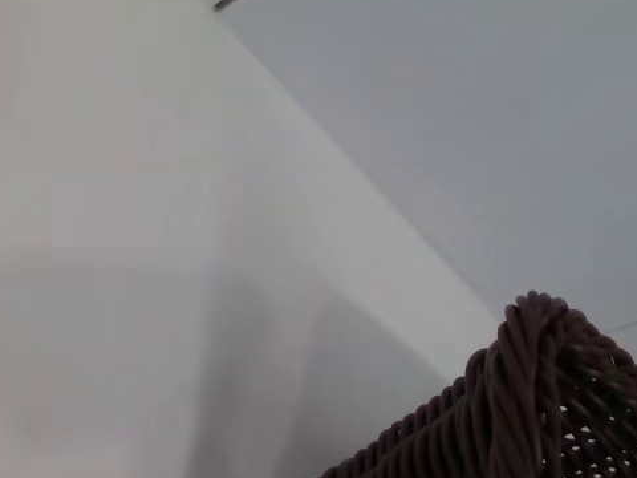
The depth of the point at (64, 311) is 27.9 cm.
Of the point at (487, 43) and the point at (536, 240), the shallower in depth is the point at (487, 43).
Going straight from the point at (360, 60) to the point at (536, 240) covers 18.9 cm.
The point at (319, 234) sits 44.7 cm from the camera.
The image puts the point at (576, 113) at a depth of 45.5 cm.
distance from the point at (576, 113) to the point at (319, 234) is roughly 15.8 cm
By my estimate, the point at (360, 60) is 43.8 cm from the camera.
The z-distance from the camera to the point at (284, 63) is 44.4 cm.
